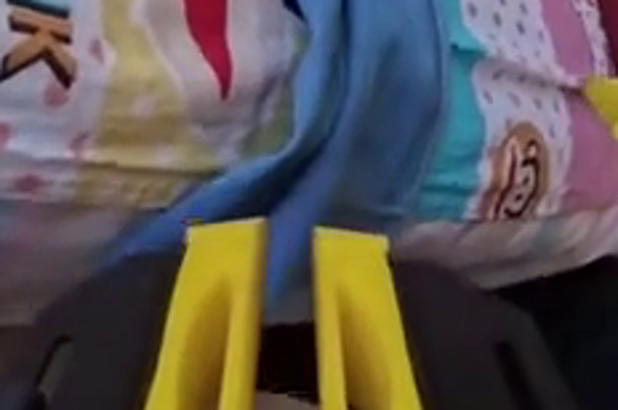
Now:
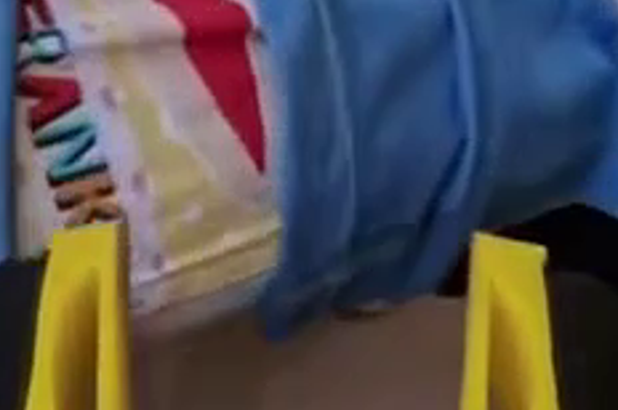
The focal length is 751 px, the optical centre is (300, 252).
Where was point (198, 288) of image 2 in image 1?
[108, 193]
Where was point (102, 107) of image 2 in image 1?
out of view
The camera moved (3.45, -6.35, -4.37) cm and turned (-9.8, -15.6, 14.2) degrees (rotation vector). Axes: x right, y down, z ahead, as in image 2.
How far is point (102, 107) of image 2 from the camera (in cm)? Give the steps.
Same point in image 1: out of view, so can't triangulate
Estimated depth: about 25.5 cm
